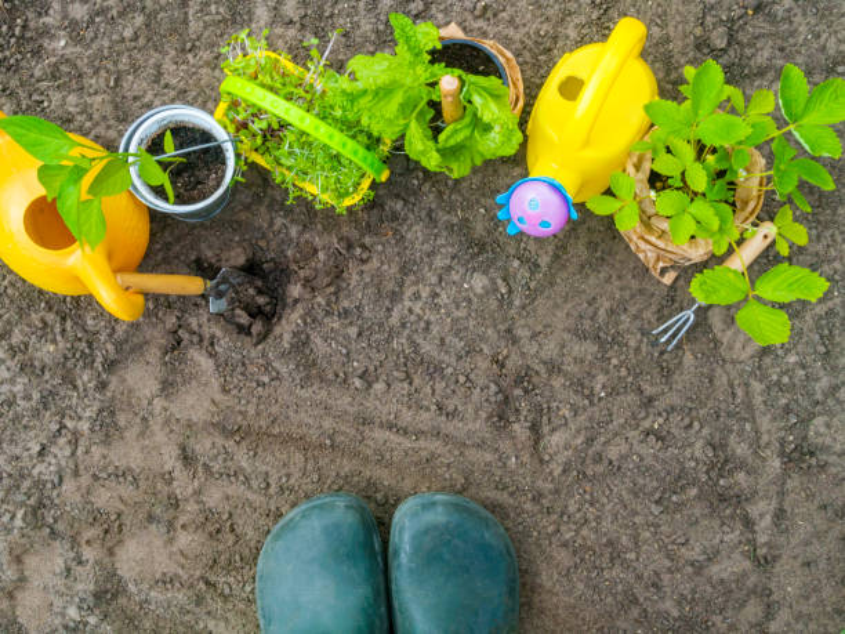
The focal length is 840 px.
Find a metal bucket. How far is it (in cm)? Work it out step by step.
Pixel: (163, 123)
Endpoints: (155, 108), (209, 217)
Span in pixels = sqrt((209 - 155)^2 + (217 - 108)^2) = 122 px
Physical span ≈ 11.8 cm
Distance = focal length * physical span / span in pixels = 840 * 11.8 / 122 = 81.2 cm
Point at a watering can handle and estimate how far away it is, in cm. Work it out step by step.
Pixel: (605, 76)
Endpoints: (569, 145), (635, 20)
Span in pixels = sqrt((635 - 569)^2 + (145 - 20)^2) = 141 px
Physical span ≈ 11.6 cm
Distance = focal length * physical span / span in pixels = 840 * 11.6 / 141 = 69.1 cm
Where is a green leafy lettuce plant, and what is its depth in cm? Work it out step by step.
Pixel: (413, 95)
Endpoints: (354, 57), (511, 154)
Span in pixels = sqrt((511 - 354)^2 + (154 - 57)^2) = 185 px
Physical span ≈ 15.9 cm
Distance = focal length * physical span / span in pixels = 840 * 15.9 / 185 = 72.2 cm
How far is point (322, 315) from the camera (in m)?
0.896
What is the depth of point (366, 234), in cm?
89.5
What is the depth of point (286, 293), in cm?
90.0
